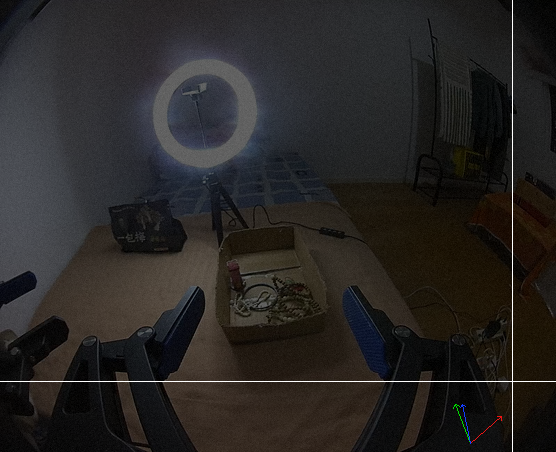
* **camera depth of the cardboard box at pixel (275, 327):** 0.28 meters
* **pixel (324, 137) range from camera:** 1.62 meters
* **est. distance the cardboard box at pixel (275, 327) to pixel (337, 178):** 1.76 meters
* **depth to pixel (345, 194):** 1.63 meters
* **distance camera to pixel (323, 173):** 1.80 meters
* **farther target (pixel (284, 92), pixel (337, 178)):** pixel (337, 178)
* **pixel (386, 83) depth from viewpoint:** 1.35 meters
